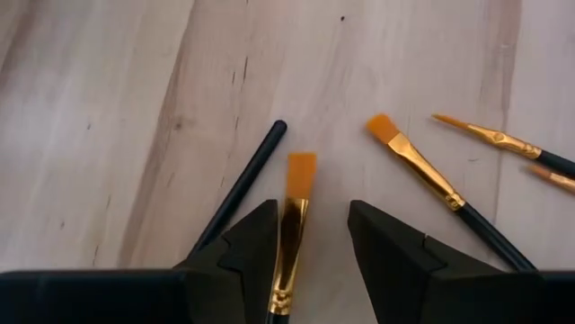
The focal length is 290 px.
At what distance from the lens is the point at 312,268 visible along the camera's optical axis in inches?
4.24

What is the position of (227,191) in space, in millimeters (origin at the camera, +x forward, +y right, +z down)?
(114, -24, 10)

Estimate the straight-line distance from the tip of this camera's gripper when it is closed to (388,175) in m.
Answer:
0.031

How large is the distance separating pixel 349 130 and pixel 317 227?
4.0cm

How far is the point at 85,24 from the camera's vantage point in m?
0.129

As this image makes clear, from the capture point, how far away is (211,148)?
0.117 meters

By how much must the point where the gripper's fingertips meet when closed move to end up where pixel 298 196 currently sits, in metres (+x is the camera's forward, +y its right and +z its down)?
(0.000, -0.007, -0.007)

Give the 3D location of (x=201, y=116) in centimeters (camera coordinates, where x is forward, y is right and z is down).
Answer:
(11.9, -3.6, -2.0)

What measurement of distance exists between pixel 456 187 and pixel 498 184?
0.050ft

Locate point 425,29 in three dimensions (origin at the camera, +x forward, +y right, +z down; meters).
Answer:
(0.119, 0.056, -0.056)

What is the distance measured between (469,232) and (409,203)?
24mm

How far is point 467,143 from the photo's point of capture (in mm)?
111

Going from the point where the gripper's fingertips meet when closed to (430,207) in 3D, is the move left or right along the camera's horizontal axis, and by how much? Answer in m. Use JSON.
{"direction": "right", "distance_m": 0.043}

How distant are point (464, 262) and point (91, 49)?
6.22 inches

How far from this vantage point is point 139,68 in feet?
0.408

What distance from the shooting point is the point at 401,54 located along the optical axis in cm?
11.8

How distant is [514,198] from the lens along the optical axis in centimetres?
10.7

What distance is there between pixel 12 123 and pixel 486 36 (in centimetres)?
20.3

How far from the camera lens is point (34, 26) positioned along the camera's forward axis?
13.1 centimetres

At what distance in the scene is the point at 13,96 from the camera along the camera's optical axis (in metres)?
0.126

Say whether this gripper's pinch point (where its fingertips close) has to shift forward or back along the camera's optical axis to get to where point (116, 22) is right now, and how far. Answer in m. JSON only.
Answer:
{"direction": "forward", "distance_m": 0.019}

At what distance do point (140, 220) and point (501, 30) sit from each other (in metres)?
0.164
